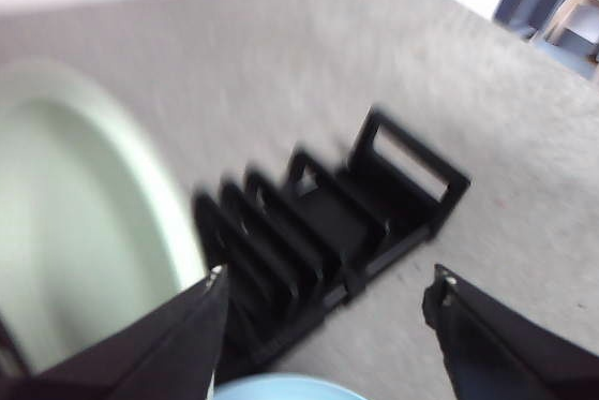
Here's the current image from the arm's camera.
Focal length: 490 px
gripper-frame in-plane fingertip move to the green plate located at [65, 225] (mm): left by 145, then down by 44
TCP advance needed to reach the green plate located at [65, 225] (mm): 137
